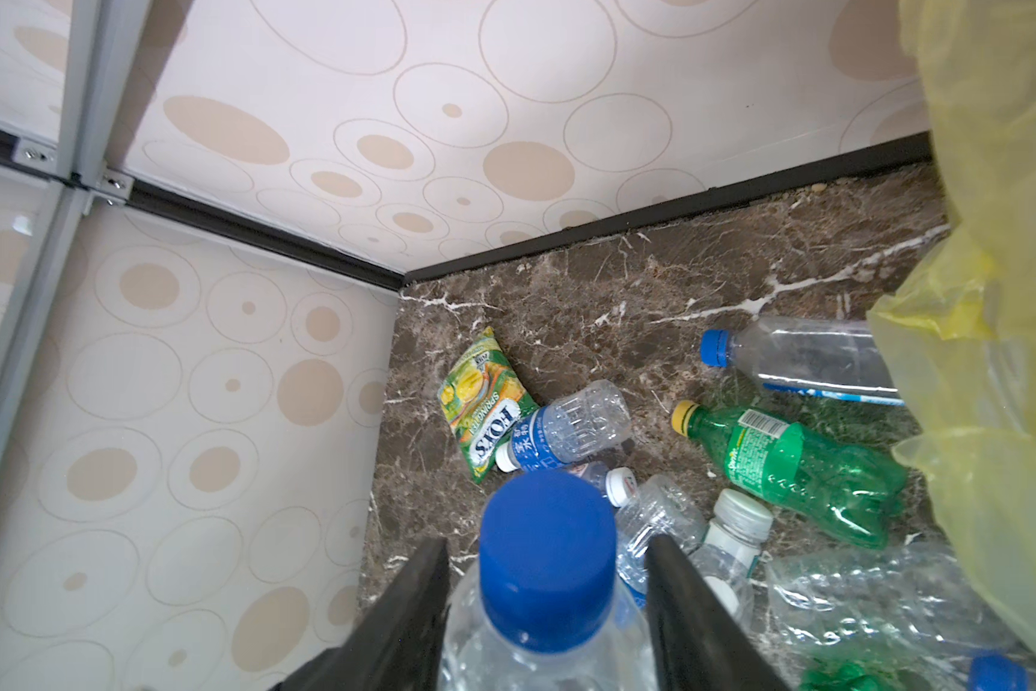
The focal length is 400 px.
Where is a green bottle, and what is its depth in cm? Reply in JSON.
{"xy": [834, 482], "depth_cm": 26.3}
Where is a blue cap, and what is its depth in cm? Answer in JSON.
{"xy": [549, 524], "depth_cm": 8.2}
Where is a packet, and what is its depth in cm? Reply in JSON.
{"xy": [485, 399], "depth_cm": 52.7}
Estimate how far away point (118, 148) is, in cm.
45.7
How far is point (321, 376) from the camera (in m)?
0.701
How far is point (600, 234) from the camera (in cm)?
51.7
